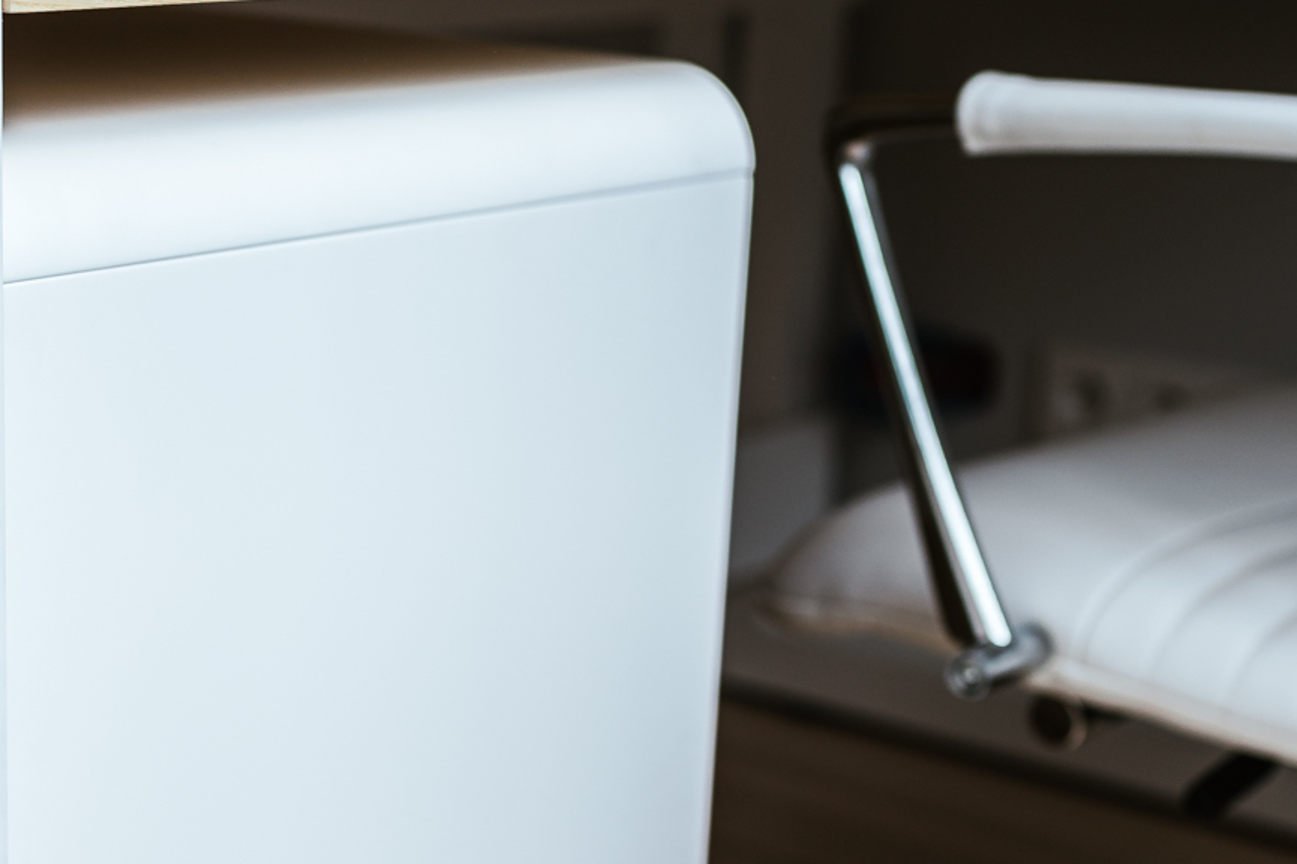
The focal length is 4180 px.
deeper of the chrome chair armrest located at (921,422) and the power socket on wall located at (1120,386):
the power socket on wall
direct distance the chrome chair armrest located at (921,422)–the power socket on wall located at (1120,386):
96.9 centimetres
